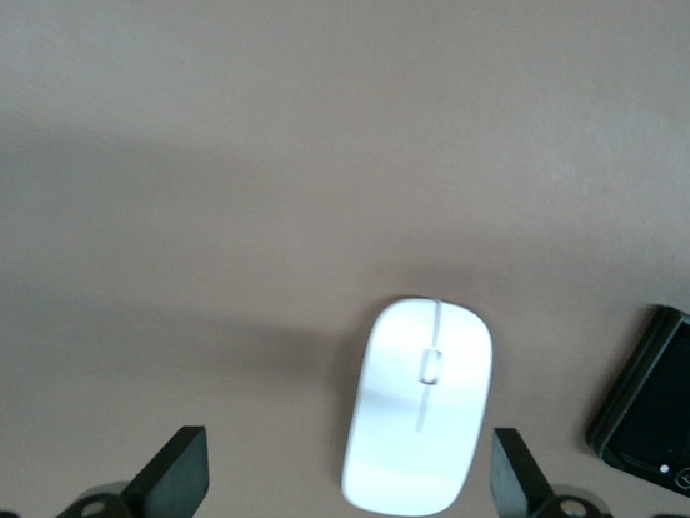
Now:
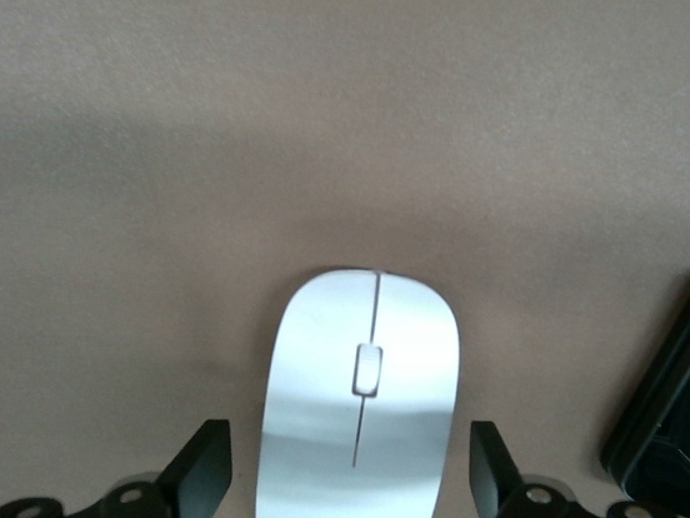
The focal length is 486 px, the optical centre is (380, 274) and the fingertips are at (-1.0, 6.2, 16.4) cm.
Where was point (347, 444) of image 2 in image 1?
[414, 415]
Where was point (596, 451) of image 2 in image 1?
[583, 431]
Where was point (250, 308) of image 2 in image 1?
[346, 321]
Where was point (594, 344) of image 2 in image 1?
[582, 354]
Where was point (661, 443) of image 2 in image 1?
[627, 425]
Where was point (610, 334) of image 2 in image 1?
[593, 347]
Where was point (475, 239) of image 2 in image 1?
[503, 280]
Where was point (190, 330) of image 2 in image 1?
[303, 334]
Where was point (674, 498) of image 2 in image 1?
[636, 465]
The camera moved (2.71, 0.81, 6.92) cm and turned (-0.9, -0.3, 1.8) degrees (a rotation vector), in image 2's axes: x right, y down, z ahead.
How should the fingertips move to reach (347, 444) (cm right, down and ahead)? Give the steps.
Same point in image 1: (414, 415)
Lens distortion: small
Without the rotation = (414, 415) rotated by (0.9, 0.3, -1.8) degrees = (421, 406)
Parallax in x = 421 - 347 = 74 px
Pixels from centre = 421 - 380 = 41 px
Depth = (focal length · move right - pixels from centre · move ahead) / parallax = (486 · 2.71 - 41 · 6.92) / 74 = (1317.06 - 283.72) / 74 = 1033.34 / 74 = 14.0 cm
Right of the camera = (x - centre x) · depth / focal length = (347 - 380) · 14.0 / 486 = -1.0 cm
Down from the camera = (y - centre y) · depth / focal length = (444 - 274) · 14.0 / 486 = 4.9 cm
Offset = (right, down, depth) - fingertips = (-1.0, 4.9, 14.0) - (-1.0, 6.2, 16.4) = (0.0, -1.3, -2.4) cm
If I closed now, would that point be between the fingertips? maybe
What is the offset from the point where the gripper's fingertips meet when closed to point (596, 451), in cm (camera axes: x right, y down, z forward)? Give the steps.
Same point in image 1: (583, 431)
Lens distortion: small
Without the rotation = (583, 431) rotated by (0.9, 0.3, -1.8) degrees = (590, 416)
Parallax in y = 416 - 451 = -35 px
Pixels from centre = 416 - 274 = 142 px
Depth = (focal length · move down - pixels from centre · move ahead) / parallax = (486 · 0.81 - 142 · 6.92) / (-35) = (393.66 - 982.64) / (-35) = -588.98 / (-35) = 16.8 cm
Right of the camera ≈ 7.6 cm
Down from the camera ≈ 6.2 cm
Offset = (right, down, depth) - fingertips = (7.6, 6.2, 16.8) - (-1.0, 6.2, 16.4) = (8.6, 0.0, 0.4) cm
If I closed now, would that point be between the fingertips? no
